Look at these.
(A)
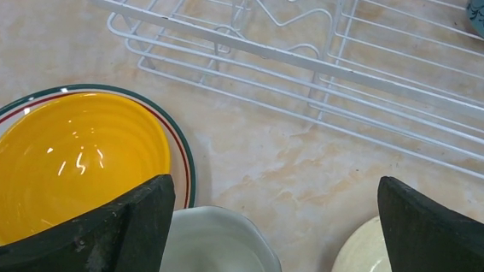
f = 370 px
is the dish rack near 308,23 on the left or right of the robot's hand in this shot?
right
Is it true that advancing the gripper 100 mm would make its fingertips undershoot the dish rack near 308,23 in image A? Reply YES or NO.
YES
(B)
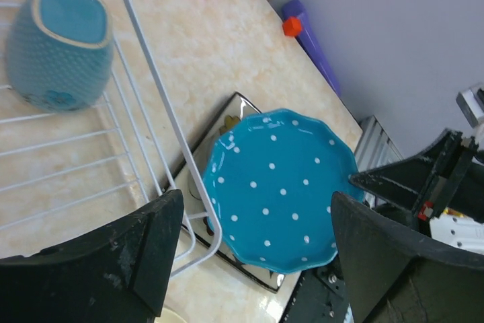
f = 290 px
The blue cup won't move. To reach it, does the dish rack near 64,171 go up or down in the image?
up
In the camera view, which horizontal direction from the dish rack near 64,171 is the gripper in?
right
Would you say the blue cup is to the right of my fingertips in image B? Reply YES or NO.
NO
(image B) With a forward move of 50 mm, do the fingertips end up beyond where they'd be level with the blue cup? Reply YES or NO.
NO
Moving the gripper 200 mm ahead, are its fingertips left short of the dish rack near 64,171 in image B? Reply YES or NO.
NO
